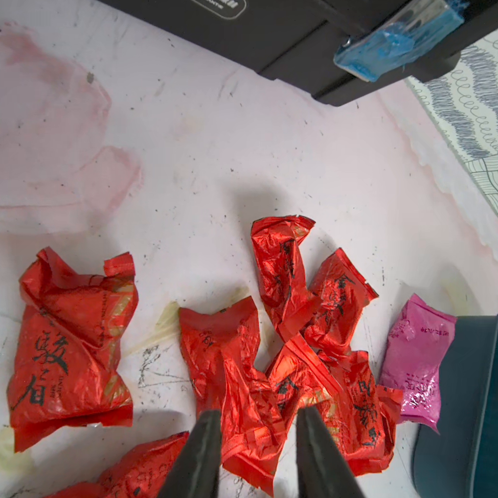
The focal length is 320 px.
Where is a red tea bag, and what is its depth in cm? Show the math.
Pixel: (221, 338)
Edge pixels: (215, 313), (256, 486)
Size in pixels = sqrt((256 - 215)^2 + (486 - 313)^2) = 178 px
Physical size ≈ 11.7 cm
Distance = focal length * physical size / size in pixels = 320 * 11.7 / 178 = 21.0 cm
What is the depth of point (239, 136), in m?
0.26
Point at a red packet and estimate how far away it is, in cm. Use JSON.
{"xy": [65, 388], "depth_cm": 14.9}
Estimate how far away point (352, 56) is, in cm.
22.6
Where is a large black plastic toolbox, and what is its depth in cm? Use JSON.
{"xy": [276, 17], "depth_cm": 20.7}
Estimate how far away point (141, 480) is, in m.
0.17
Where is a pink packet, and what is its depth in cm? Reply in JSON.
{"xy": [423, 332], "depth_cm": 34.1}
